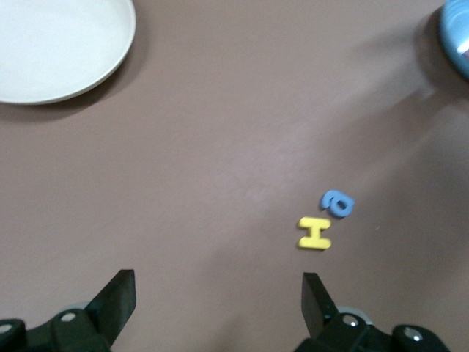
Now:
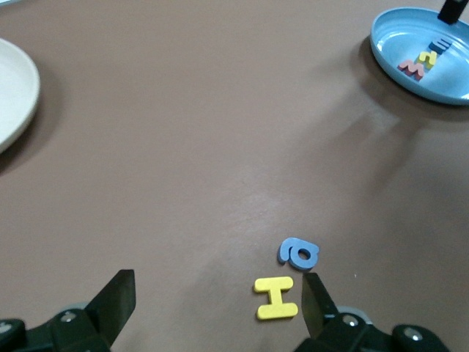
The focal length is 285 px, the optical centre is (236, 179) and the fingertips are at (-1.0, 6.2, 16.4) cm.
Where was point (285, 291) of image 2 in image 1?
[322, 229]
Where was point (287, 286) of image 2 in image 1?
[325, 226]
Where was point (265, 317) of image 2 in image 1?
[304, 246]
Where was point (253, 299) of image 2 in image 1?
[296, 233]
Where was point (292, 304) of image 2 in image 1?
[327, 240]
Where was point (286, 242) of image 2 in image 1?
[328, 193]
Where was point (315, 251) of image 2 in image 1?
[351, 204]
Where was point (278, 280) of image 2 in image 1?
[318, 221]
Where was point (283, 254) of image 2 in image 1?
[324, 203]
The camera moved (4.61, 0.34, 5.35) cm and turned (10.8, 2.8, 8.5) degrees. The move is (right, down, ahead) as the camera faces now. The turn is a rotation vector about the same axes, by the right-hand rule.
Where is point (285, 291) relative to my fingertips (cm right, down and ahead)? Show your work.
Match in image 1: (322, 229)
Lens distortion: small
With the camera's turn undone = (322, 229) rotated by (-10.8, -2.8, -8.5) degrees = (321, 273)
Parallax in x = 321 - 285 = 36 px
Pixels from centre = 321 - 236 = 85 px
Depth = (focal length × move right - pixels from centre × move ahead) / parallax = (285 × 4.61 - 85 × 5.35) / 36 = (1313.85 - 454.75) / 36 = 859.1 / 36 = 23.9 cm
Right of the camera = (x - centre x) × depth / focal length = (285 - 236) × 23.9 / 285 = 4.1 cm
Down from the camera = (y - centre y) × depth / focal length = (291 - 179) × 23.9 / 285 = 9.4 cm
From the fingertips = (right, down, depth) - fingertips = (4.1, 9.4, 23.9) - (-1.0, 6.2, 16.4) = (5.1, 3.2, 7.5) cm
Between the fingers? no
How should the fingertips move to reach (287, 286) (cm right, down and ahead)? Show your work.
Match in image 1: (325, 226)
Lens distortion: small
With the camera's turn undone = (325, 226) rotated by (-10.8, -2.8, -8.5) degrees = (324, 269)
Parallax in x = 324 - 287 = 37 px
Pixels from centre = 324 - 236 = 88 px
Depth = (focal length × move right - pixels from centre × move ahead) / parallax = (285 × 4.61 - 88 × 5.35) / 37 = (1313.85 - 470.8) / 37 = 843.05 / 37 = 22.8 cm
Right of the camera = (x - centre x) × depth / focal length = (287 - 236) × 22.8 / 285 = 4.1 cm
Down from the camera = (y - centre y) × depth / focal length = (286 - 179) × 22.8 / 285 = 8.6 cm
From the fingertips = (right, down, depth) - fingertips = (4.1, 8.6, 22.8) - (-1.0, 6.2, 16.4) = (5.1, 2.4, 6.4) cm
Between the fingers? no
